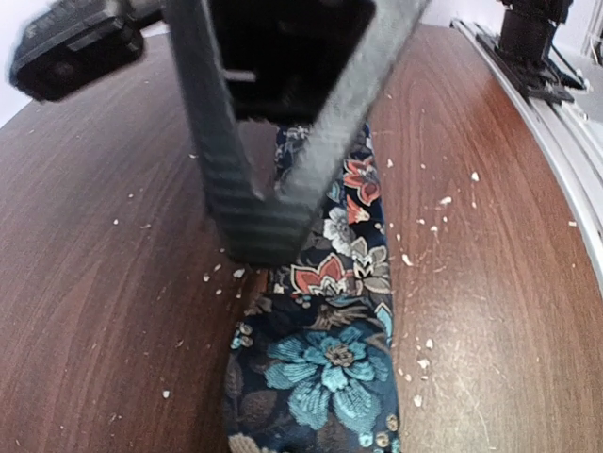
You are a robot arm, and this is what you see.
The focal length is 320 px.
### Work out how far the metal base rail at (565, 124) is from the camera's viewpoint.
about 21.5 cm

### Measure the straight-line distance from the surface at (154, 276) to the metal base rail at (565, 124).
about 34.3 cm

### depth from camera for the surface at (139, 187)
about 18.4 cm

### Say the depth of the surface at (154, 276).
about 14.0 cm

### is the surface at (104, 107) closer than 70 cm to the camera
yes

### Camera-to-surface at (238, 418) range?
about 7.1 cm

